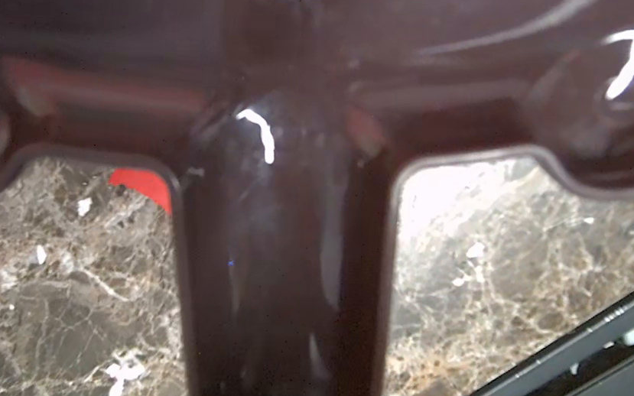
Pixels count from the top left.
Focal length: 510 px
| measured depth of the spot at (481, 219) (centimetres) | 16.3 |
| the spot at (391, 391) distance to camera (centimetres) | 19.1 |
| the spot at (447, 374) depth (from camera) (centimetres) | 18.7 |
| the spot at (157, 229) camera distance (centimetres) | 17.1 |
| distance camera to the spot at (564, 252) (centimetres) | 16.6 |
